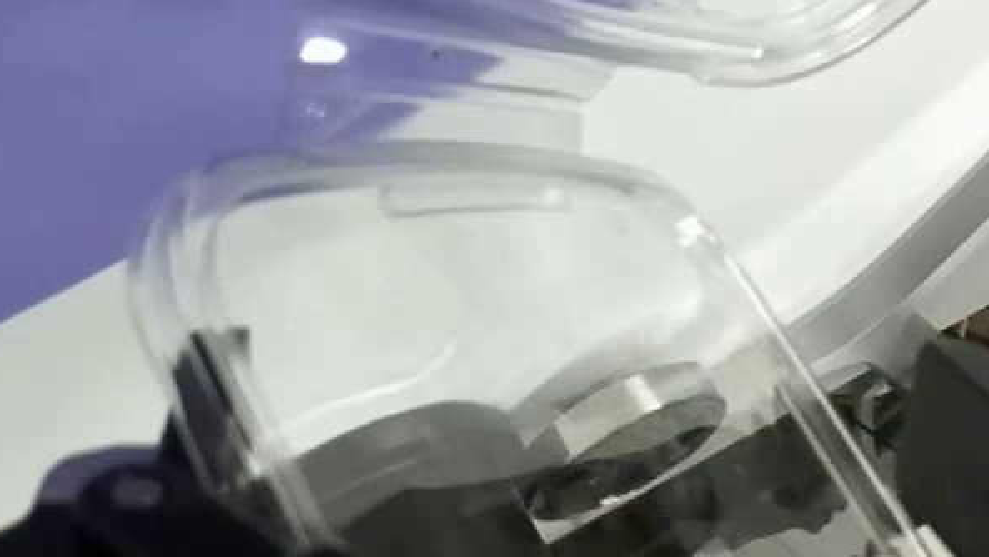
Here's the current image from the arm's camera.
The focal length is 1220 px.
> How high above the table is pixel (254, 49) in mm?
0 mm.
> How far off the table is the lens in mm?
173 mm.
